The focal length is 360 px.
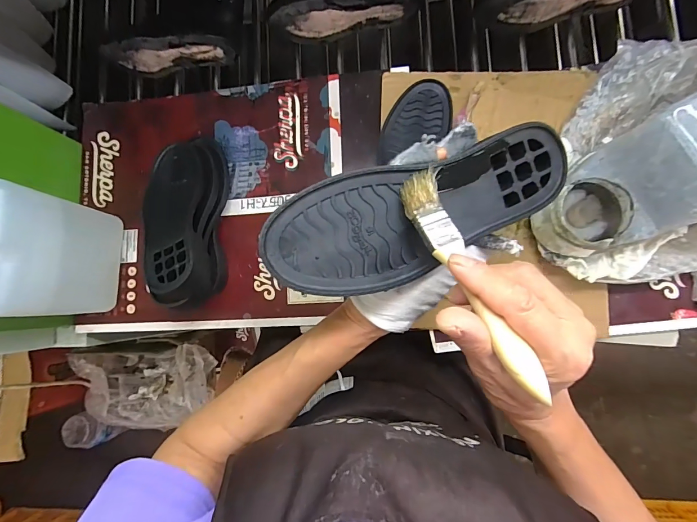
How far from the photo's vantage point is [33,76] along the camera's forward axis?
48.7 centimetres

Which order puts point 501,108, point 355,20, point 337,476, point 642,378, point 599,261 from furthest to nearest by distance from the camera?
point 642,378 > point 355,20 > point 501,108 > point 599,261 > point 337,476

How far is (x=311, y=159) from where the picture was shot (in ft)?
1.558

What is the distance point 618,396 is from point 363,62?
1351 mm

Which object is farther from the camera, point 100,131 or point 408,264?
point 100,131

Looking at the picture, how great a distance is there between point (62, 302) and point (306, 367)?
30.8cm

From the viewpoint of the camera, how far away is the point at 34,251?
0.365 m

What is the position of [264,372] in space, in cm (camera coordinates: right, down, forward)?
(-7.2, 9.5, 30.7)

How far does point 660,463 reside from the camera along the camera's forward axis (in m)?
1.055

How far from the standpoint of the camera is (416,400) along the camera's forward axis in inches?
15.53

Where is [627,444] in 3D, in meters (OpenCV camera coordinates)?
(0.846, 0.555, 1.093)

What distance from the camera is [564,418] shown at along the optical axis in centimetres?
24.5

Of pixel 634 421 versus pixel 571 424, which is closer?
pixel 571 424

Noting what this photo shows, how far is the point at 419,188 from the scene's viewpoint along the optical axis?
0.745ft

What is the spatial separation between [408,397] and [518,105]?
0.364 metres

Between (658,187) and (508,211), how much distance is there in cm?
19.5

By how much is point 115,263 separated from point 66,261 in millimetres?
79

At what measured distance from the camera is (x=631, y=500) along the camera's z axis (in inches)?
10.58

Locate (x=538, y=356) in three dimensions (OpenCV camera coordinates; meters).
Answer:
(0.099, 0.050, 0.188)

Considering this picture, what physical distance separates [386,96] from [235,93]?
8.42 inches

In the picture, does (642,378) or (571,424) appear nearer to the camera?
(571,424)

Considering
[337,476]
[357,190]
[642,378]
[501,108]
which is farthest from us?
[642,378]

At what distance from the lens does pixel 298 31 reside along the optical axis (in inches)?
19.91
